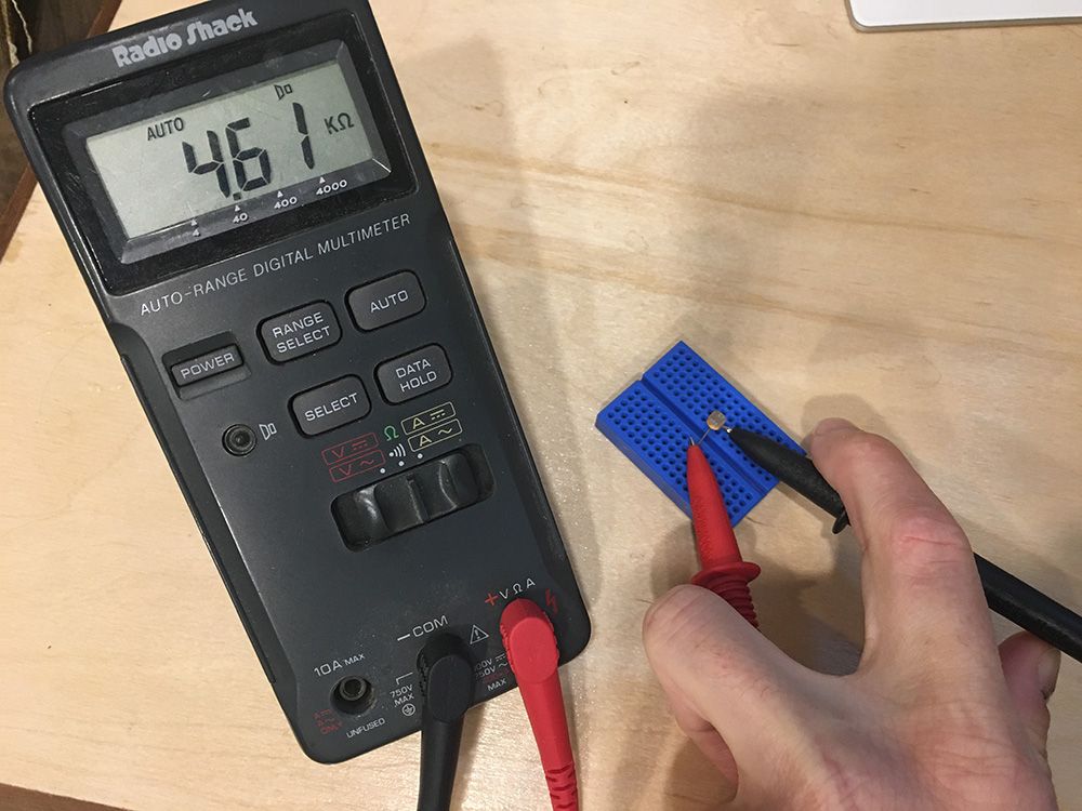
From where the picture was taken, the multimeter lcd screen is about 33.2 centimetres away.
From where the picture was taken, the blue breadboard is about 36.8 centimetres away.
From where the picture was taken, the radio shack logo is about 32.6 centimetres away.
